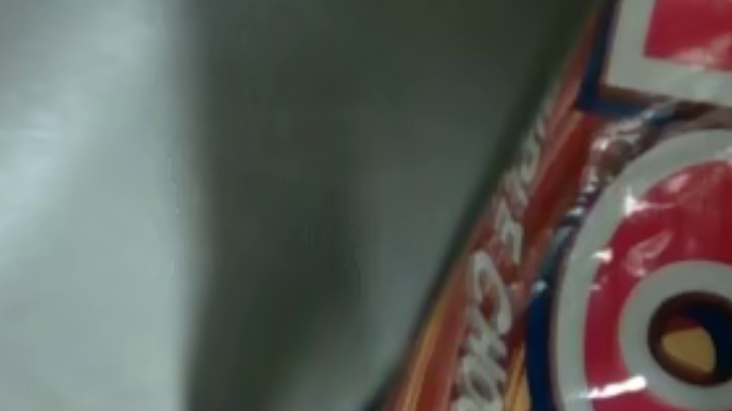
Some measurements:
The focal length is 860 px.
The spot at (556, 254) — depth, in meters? I'd say 0.071 m.
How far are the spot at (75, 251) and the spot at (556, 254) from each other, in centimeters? They're about 5.9 cm apart.
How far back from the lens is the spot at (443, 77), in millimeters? The spot at (443, 77) sits about 85 mm away.
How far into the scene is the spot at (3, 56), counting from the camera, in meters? 0.100 m or so.
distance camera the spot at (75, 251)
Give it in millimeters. Approximately 104 mm.
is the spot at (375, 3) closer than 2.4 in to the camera no
